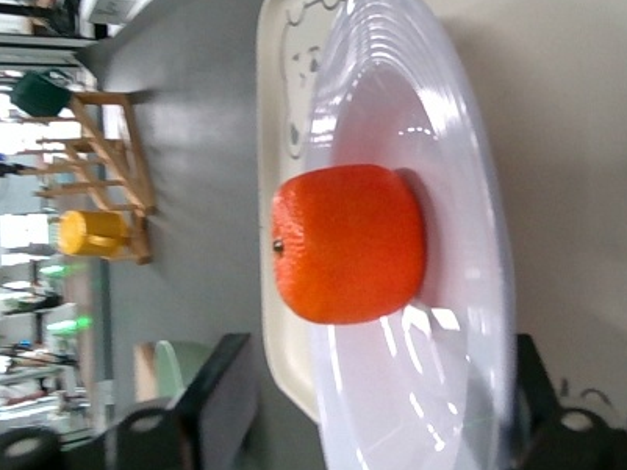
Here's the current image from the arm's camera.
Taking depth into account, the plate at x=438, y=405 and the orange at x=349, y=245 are 0.070 m apart.
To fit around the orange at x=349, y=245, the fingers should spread 0.057 m.
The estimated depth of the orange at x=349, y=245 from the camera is 0.215 m.
